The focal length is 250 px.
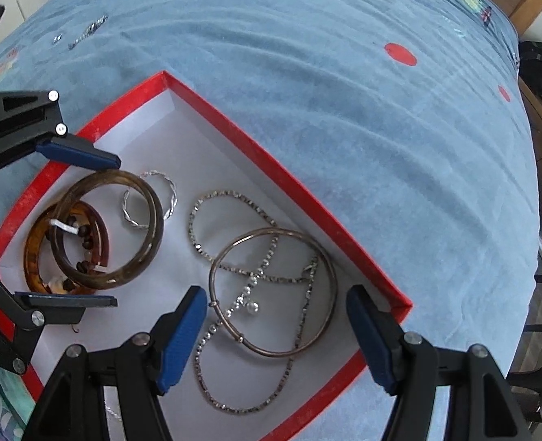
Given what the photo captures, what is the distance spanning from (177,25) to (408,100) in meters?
0.246

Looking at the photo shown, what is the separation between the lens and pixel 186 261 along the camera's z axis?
0.134 metres

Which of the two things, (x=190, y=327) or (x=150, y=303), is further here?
(x=150, y=303)

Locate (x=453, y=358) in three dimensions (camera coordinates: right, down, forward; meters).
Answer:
(0.063, 0.048, 0.059)

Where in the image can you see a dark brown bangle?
(149,250)

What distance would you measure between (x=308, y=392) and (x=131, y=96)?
0.683 feet

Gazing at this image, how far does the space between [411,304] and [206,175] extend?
0.135 meters

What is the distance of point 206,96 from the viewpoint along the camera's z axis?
166mm

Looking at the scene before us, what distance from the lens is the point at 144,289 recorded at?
0.128 metres

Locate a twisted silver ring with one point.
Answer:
[168,192]

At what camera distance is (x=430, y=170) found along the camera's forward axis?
16.5cm

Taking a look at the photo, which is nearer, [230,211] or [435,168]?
[230,211]

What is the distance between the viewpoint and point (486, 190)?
0.561 feet

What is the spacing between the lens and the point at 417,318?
0.131m

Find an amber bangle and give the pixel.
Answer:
(34, 257)

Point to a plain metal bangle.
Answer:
[329, 315]

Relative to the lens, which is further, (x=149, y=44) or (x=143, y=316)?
(x=149, y=44)

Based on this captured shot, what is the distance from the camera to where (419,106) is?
0.620 ft

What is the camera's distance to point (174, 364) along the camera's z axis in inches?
2.80

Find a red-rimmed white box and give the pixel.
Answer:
(280, 176)

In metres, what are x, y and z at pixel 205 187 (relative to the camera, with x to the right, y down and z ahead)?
(-0.040, -0.020, 0.147)

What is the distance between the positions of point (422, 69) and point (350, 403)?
337mm
